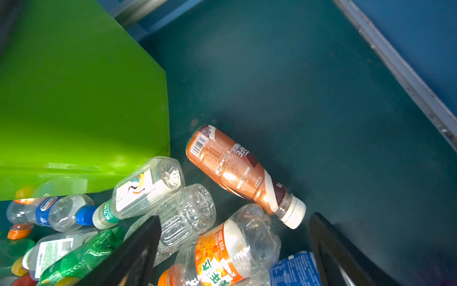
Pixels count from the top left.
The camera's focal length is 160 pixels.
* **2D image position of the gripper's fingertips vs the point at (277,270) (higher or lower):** higher
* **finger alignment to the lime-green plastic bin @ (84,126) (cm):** 15.0 to the left, 1.5 up
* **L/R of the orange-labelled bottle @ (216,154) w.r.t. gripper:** left
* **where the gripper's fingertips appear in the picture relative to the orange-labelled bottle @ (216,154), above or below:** below
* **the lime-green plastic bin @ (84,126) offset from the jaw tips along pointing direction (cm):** 9.4
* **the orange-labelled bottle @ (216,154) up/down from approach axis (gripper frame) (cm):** 2.7 down
